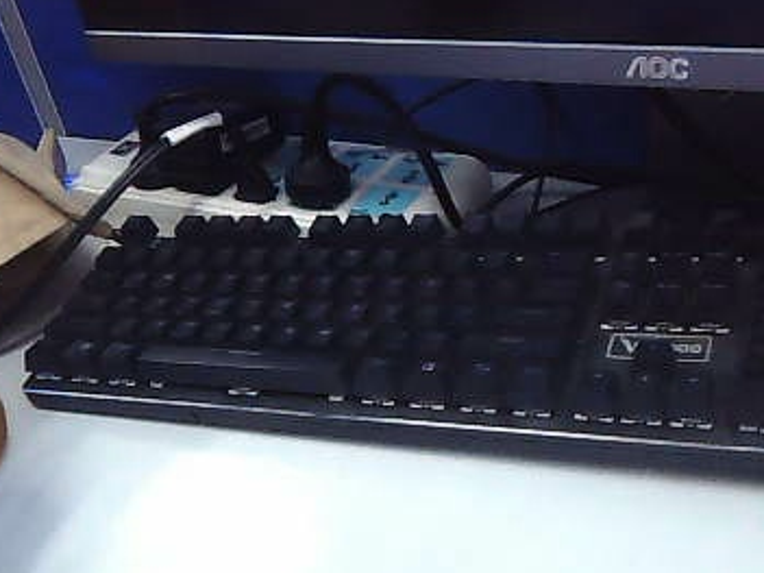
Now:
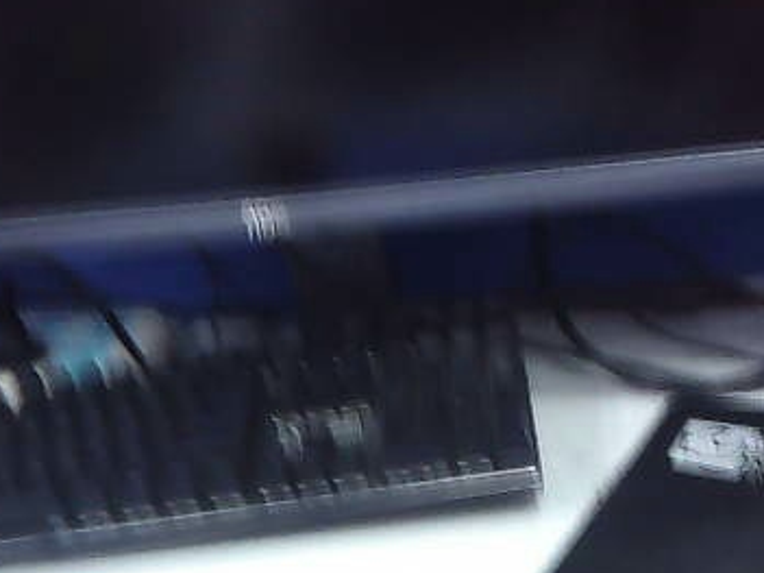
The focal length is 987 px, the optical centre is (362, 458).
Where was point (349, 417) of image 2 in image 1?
[702, 341]
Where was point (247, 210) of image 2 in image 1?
[637, 59]
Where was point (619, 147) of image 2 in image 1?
out of view
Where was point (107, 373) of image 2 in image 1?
[415, 231]
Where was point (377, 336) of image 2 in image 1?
[755, 240]
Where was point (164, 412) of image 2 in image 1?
[474, 293]
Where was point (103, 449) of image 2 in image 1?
[399, 325]
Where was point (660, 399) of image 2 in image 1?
out of view
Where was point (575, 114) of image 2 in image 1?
out of view
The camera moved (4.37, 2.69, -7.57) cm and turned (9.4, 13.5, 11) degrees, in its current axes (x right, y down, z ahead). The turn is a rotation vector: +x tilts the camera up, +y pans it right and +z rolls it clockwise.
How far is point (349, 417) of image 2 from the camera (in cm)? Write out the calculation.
Same point in image 1: (702, 341)
Lens distortion: small
Corrected for the turn = (702, 341) rotated by (-9.4, -13.5, -11) degrees = (445, 467)
Disparity in x = 445 − 349 = 96 px
Pixels from centre = 445 − 362 = 83 px
Depth = (focal length × move right − pixels from centre × move ahead) / disparity = (987 × 4.37 − 83 × (-7.57)) / 96 = (4313.19 − (-628.31)) / 96 = 4941.5 / 96 = 51.5 cm
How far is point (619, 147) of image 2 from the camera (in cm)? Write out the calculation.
Same point in image 1: out of view, so can't triangulate
Depth ≈ 44.0 cm
